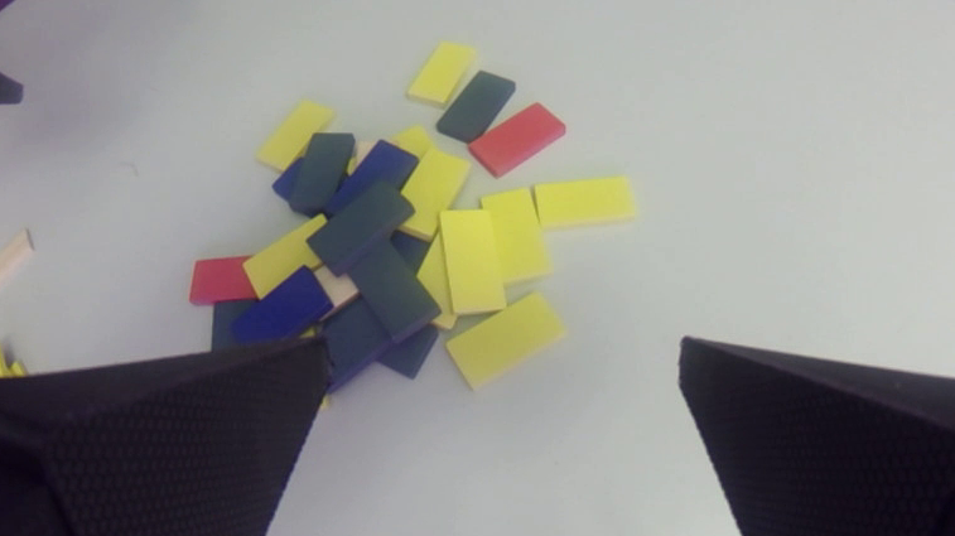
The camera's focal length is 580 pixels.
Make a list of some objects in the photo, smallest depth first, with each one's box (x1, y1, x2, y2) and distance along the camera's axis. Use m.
- blue block: [322, 298, 392, 390]; 0.207 m
- blue block: [378, 325, 440, 380]; 0.210 m
- blue block: [232, 267, 333, 343]; 0.212 m
- yellow block: [445, 293, 566, 390]; 0.213 m
- blue block: [348, 242, 440, 342]; 0.215 m
- blue block: [211, 299, 256, 351]; 0.221 m
- yellow block: [418, 238, 458, 329]; 0.223 m
- blue block: [307, 180, 414, 275]; 0.225 m
- yellow block: [243, 214, 327, 298]; 0.226 m
- yellow block: [438, 209, 506, 315]; 0.228 m
- red block: [189, 256, 257, 305]; 0.230 m
- yellow block: [481, 188, 553, 284]; 0.233 m
- yellow block: [534, 177, 636, 228]; 0.245 m
- blue block: [324, 141, 419, 214]; 0.248 m
- yellow block: [400, 149, 471, 241]; 0.248 m
- blue block: [289, 132, 354, 216]; 0.255 m
- red block: [468, 103, 566, 178]; 0.266 m
- yellow block: [256, 101, 336, 170]; 0.271 m
- yellow block: [407, 42, 476, 106]; 0.290 m

